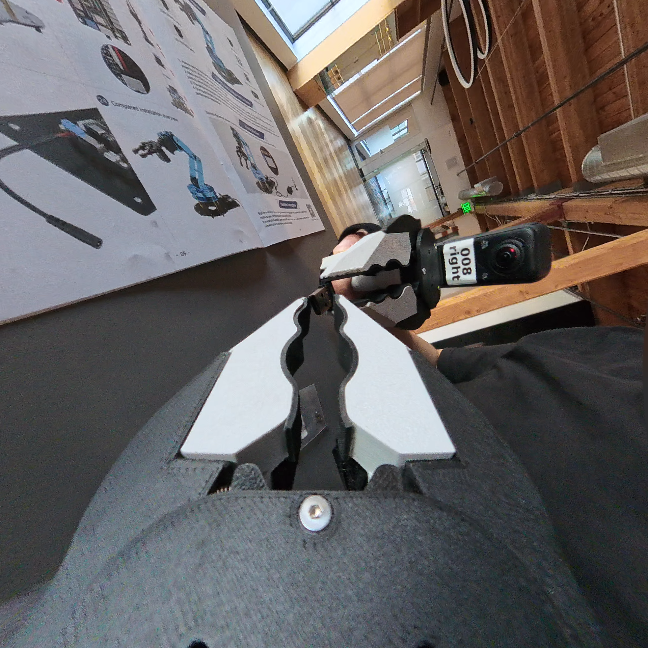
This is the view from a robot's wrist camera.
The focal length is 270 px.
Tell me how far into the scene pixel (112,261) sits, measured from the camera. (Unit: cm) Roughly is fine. Close to 13 cm.
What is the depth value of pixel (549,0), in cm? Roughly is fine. 303 cm from the camera.
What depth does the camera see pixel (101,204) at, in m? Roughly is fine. Estimated at 0.13 m.
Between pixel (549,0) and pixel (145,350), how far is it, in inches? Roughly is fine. Best guess: 209 in.
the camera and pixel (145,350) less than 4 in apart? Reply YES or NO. NO.
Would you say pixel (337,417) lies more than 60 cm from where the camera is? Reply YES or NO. NO.
